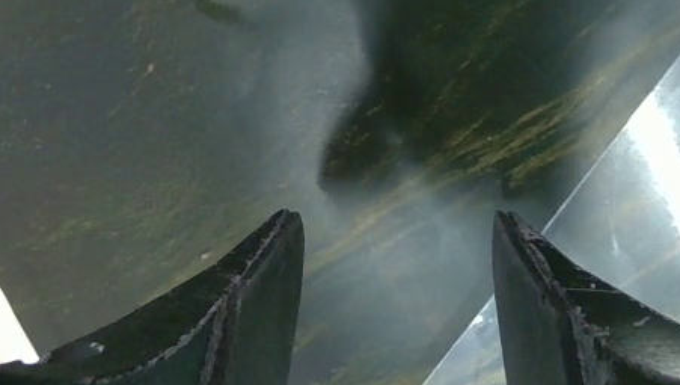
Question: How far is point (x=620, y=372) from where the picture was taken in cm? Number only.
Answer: 6.4

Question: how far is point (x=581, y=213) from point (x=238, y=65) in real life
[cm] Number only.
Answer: 9.2

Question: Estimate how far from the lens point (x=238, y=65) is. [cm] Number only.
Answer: 16.1

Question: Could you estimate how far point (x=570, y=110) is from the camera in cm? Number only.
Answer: 14.6

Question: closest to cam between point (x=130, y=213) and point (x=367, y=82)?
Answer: point (x=367, y=82)

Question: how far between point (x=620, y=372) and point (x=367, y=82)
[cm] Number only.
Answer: 10.4

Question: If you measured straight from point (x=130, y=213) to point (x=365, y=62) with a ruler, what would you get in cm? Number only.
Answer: 8.0

